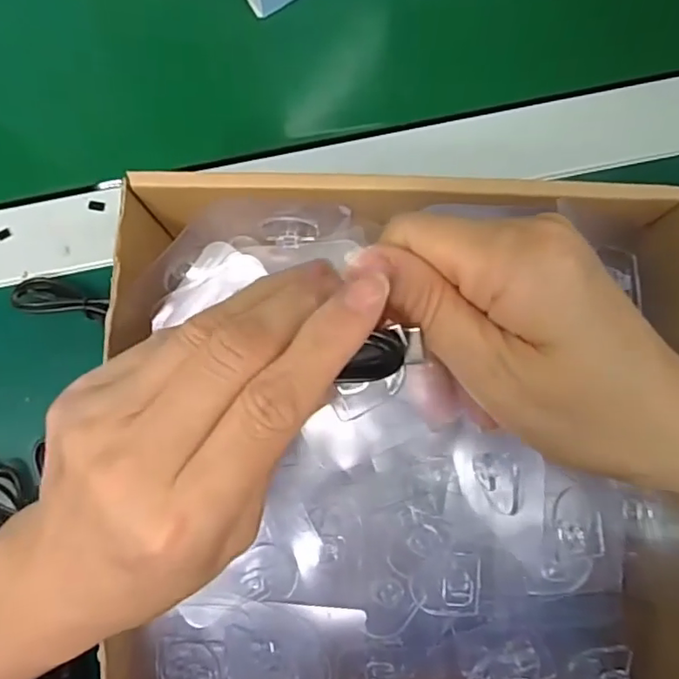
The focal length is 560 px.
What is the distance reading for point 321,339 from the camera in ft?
0.488

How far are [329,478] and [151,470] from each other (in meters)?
0.128

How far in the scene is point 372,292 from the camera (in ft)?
0.504

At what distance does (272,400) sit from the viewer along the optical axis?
145 millimetres

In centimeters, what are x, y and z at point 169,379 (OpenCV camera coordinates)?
(-4.7, 1.1, 15.2)

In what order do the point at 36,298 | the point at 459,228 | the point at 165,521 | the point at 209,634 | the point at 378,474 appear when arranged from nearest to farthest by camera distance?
the point at 165,521 < the point at 459,228 < the point at 209,634 < the point at 378,474 < the point at 36,298

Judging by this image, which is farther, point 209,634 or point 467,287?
point 209,634

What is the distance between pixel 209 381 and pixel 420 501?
0.459ft

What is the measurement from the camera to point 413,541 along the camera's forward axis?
0.245 meters

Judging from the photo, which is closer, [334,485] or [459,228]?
[459,228]

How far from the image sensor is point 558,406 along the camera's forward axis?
155 millimetres

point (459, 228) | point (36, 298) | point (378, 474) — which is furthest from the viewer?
point (36, 298)

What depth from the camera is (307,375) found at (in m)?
0.148

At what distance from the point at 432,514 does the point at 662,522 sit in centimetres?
9.5

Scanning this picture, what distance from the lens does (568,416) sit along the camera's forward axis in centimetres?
15.6

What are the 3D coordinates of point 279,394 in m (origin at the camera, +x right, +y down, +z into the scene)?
(-0.016, 0.015, 0.146)

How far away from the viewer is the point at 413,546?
244 mm

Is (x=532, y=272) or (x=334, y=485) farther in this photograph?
(x=334, y=485)

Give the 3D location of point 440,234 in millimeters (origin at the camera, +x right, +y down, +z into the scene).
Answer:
(29, -30, 167)

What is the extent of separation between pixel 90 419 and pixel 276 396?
53 millimetres

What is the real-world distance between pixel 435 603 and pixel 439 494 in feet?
0.150

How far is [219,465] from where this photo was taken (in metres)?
0.143

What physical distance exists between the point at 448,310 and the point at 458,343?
0.010 metres
